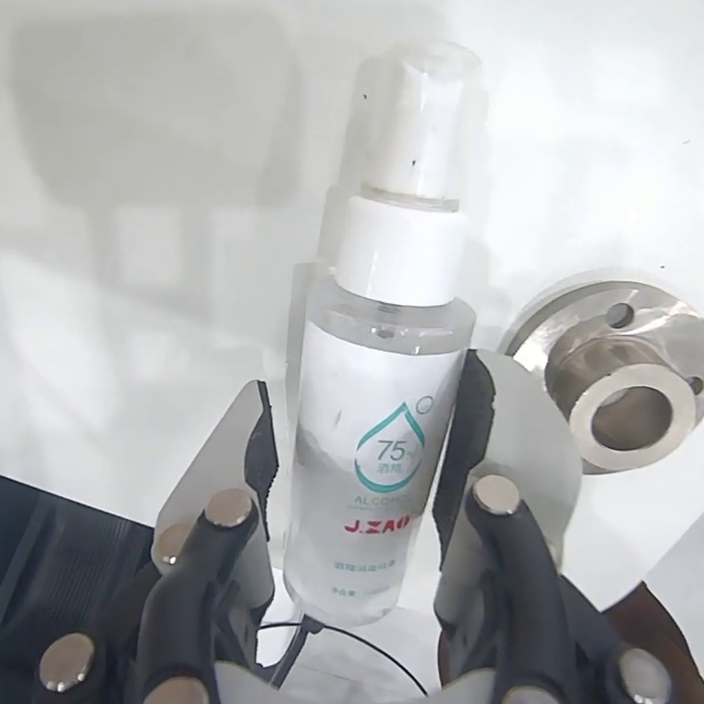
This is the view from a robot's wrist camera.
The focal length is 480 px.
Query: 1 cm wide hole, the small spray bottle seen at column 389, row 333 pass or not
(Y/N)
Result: N
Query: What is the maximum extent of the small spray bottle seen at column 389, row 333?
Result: 14.4 cm
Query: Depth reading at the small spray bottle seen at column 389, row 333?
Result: 9.6 cm
